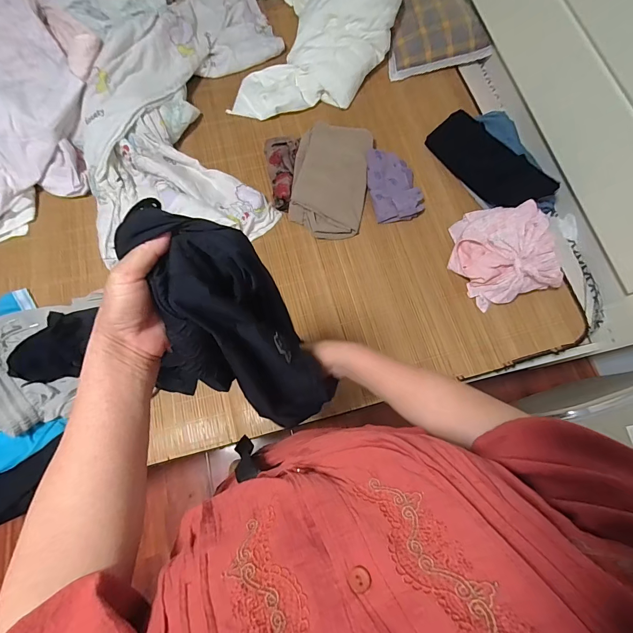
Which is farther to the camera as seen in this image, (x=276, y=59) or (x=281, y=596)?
(x=276, y=59)

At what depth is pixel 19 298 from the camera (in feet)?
2.911

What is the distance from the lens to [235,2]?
1.188m

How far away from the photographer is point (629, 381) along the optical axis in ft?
3.315

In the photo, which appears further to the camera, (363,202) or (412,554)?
(363,202)

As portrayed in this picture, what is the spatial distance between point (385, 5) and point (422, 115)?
1.083 feet

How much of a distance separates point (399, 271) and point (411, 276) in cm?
3.6

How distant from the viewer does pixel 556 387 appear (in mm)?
1230

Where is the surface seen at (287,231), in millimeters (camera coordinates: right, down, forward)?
(-83, -247, 1010)

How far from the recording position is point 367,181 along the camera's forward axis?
3.386 feet

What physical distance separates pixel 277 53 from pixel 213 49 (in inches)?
8.04

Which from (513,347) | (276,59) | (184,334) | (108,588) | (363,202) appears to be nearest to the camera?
(108,588)

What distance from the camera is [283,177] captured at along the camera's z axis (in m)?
0.994

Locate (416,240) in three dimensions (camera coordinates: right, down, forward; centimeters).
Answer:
(29.2, -22.2, 102.2)

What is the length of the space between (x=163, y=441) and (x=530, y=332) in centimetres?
97.3

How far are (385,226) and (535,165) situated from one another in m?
0.466

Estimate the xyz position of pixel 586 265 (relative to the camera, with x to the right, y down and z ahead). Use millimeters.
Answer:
(749, -141, 971)

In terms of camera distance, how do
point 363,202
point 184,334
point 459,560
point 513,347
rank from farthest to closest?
point 363,202 → point 513,347 → point 184,334 → point 459,560

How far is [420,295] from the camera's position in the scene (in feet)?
3.173

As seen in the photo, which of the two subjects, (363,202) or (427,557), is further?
(363,202)

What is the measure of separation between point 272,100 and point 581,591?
4.118 feet

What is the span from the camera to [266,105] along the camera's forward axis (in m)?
1.092

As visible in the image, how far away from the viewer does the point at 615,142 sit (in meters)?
0.900
